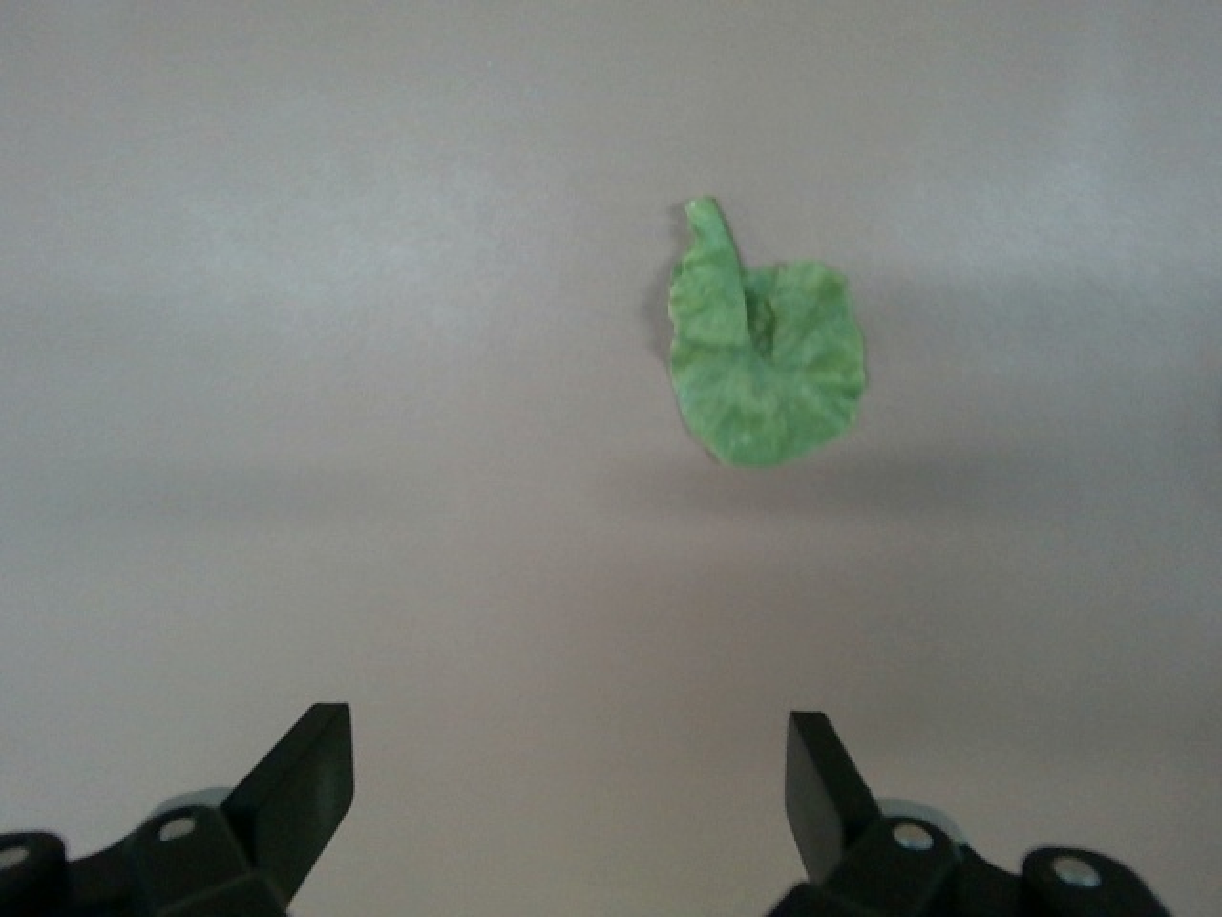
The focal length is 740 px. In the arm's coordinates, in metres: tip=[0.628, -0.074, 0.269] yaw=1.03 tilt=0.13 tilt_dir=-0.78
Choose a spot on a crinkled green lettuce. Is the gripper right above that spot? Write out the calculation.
Crinkled green lettuce: pixel (766, 348)
Spot straight below the gripper: (613, 475)
Gap right in the image ≈ 0.086 m
Gap up in the image ≈ 0.071 m
Image right, in the arm's axes = (cos(yaw), sin(yaw)) = (cos(1.03), sin(1.03)) = (0.515, 0.857)
Image up, in the arm's axes = (-sin(yaw), cos(yaw)) = (-0.857, 0.515)
Move = gap right × image right + gap up × image up = 0.086 × (0.515, 0.857) + 0.071 × (-0.857, 0.515) = (-0.017, 0.110) m
Goal = tip + move = (0.628, -0.074) + (-0.017, 0.110) = (0.611, 0.036) m
Distance to move = √((-0.017)² + 0.110²) = 0.111 m
Lined up (within 0.02 m)? 0.111 ≥ 0.02, so no
